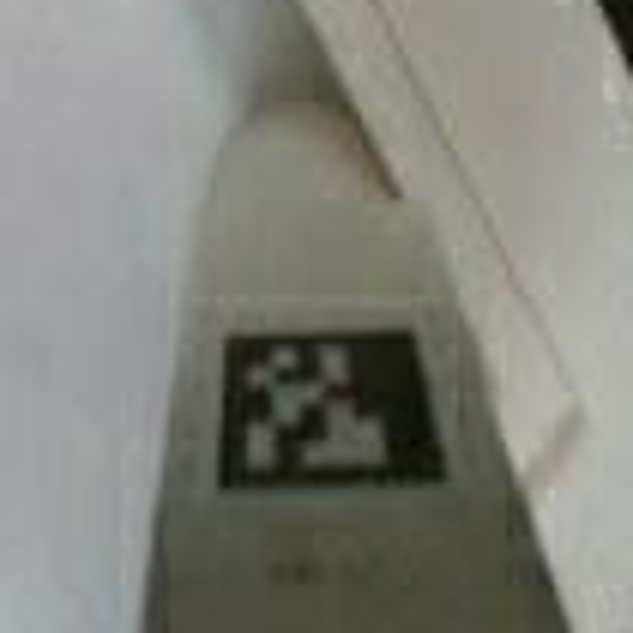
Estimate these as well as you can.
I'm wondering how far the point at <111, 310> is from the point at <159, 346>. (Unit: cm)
0.8 cm
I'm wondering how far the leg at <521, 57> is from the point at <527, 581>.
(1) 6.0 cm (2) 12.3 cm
(1) 6.0 cm
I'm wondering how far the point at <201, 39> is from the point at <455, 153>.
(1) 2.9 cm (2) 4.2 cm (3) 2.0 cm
(2) 4.2 cm
